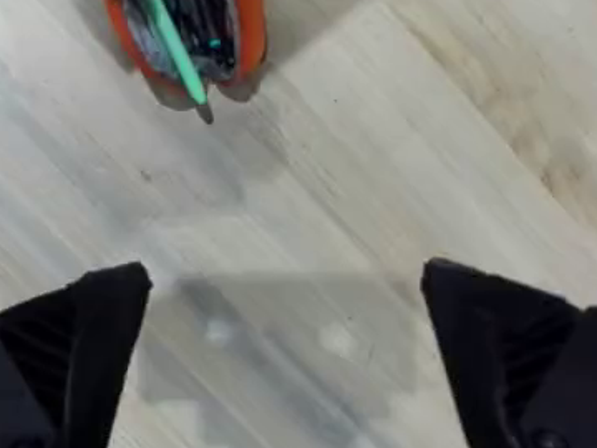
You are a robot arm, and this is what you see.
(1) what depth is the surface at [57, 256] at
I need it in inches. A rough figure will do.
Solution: 16 in.
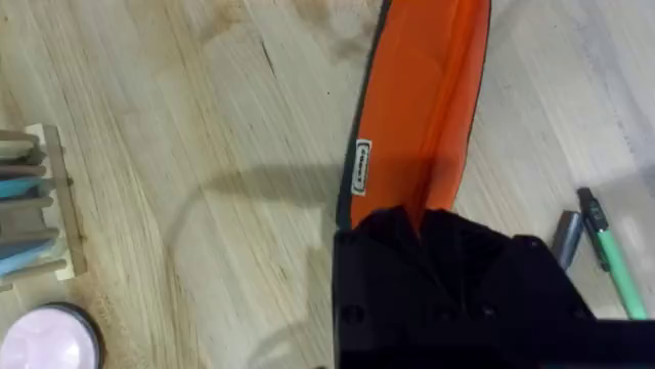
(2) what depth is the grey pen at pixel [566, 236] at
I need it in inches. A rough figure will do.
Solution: 11 in.
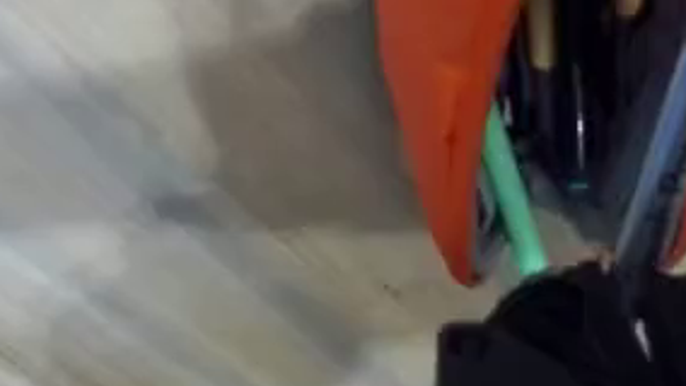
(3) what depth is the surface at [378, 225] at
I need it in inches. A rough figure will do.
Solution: 14 in.
